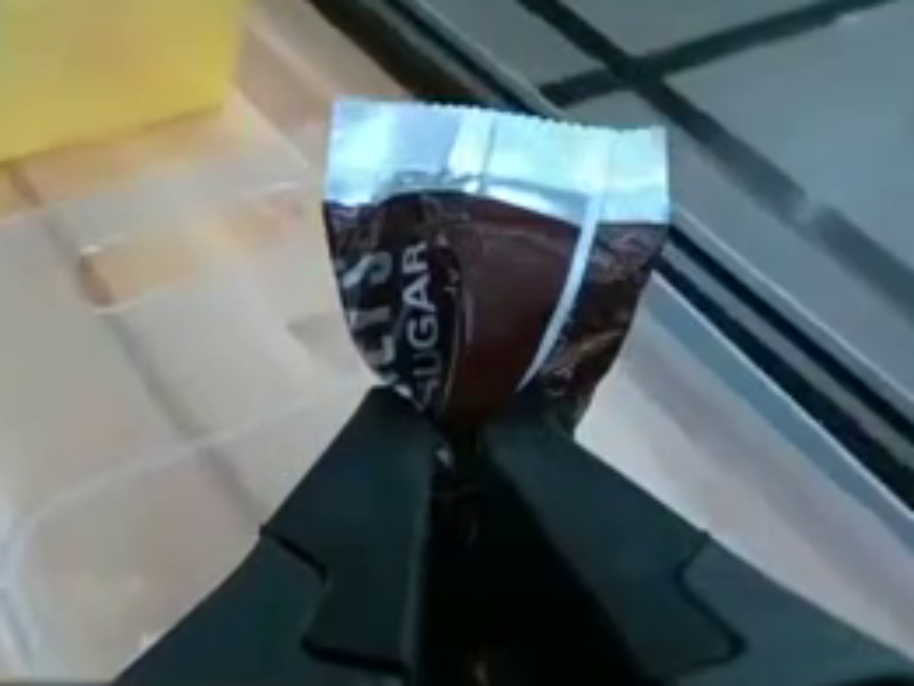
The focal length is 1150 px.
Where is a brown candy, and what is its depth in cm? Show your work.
Pixel: (485, 271)
Edge pixels: (330, 253), (648, 282)
Size in pixels = sqrt((648 - 330)**2 + (282 - 253)**2) = 319 px
Physical size ~ 2.8 cm
Distance from the camera = focal length * physical size / size in pixels = 1150 * 2.8 / 319 = 10.1 cm
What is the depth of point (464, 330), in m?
0.10
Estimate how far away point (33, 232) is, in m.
0.34
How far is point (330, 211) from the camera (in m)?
0.10
